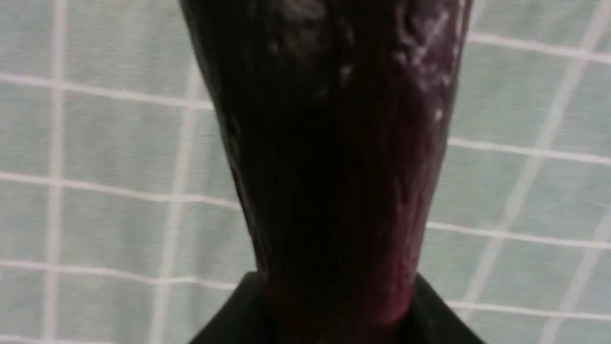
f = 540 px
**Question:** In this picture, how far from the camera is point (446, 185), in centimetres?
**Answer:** 22.0 centimetres

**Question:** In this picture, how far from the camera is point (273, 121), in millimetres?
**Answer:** 66 millimetres

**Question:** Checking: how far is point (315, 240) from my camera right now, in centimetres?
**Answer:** 7.5 centimetres

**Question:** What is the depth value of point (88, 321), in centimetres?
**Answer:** 24.0 centimetres

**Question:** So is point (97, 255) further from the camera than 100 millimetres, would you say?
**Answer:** Yes

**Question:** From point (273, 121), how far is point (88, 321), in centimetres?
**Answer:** 21.0 centimetres

